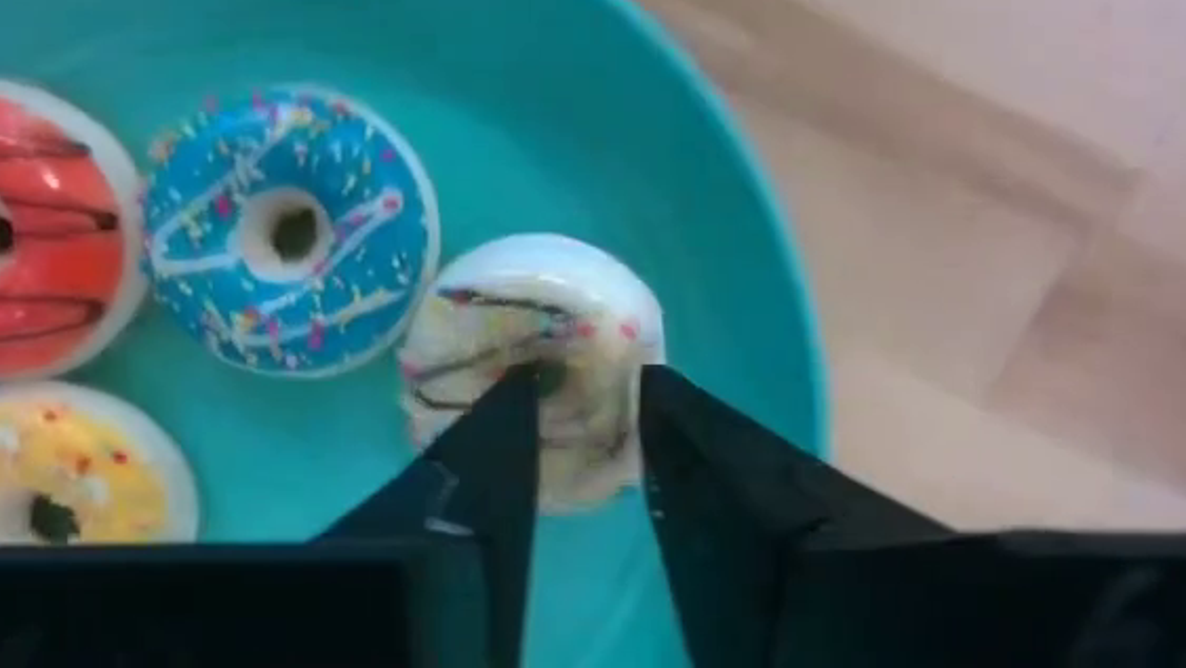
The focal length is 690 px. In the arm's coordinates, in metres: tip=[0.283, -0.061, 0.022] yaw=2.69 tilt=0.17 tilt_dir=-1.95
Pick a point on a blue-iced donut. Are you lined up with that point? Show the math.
Blue-iced donut: pixel (287, 228)
Spot straight below the gripper: (602, 399)
Gap right in the image: about -0.053 m
Gap up in the image: about 0.025 m
Image right, in the arm's axes = (cos(yaw), sin(yaw)) = (cos(2.69), sin(2.69)) = (-0.900, 0.436)
Image up, in the arm's axes = (-sin(yaw), cos(yaw)) = (-0.436, -0.900)
Move = gap right * image right + gap up * image up = -0.053 * (-0.900, 0.436) + 0.025 * (-0.436, -0.900) = (0.037, -0.046) m
Target = tip + move = (0.283, -0.061) + (0.037, -0.046) = (0.320, -0.107) m
Distance to move = sqrt(0.037^2 + (-0.046)^2) = 0.059 m
Lined up (within 0.02 m)? 0.059 >= 0.02, so no
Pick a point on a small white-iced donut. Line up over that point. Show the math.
Small white-iced donut: pixel (496, 331)
Spot straight below the gripper: (602, 399)
Gap right in the image: about -0.017 m
Gap up in the image: about 0.012 m
Image right, in the arm's axes = (cos(yaw), sin(yaw)) = (cos(2.69), sin(2.69)) = (-0.900, 0.436)
Image up, in the arm's axes = (-sin(yaw), cos(yaw)) = (-0.436, -0.900)
Move = gap right * image right + gap up * image up = -0.017 * (-0.900, 0.436) + 0.012 * (-0.436, -0.900) = (0.010, -0.018) m
Target = tip + move = (0.283, -0.061) + (0.010, -0.018) = (0.293, -0.079) m
Distance to move = sqrt(0.010^2 + (-0.018)^2) = 0.021 m
Lined up to begin with (within 0.02 m)? 0.021 >= 0.02, so no
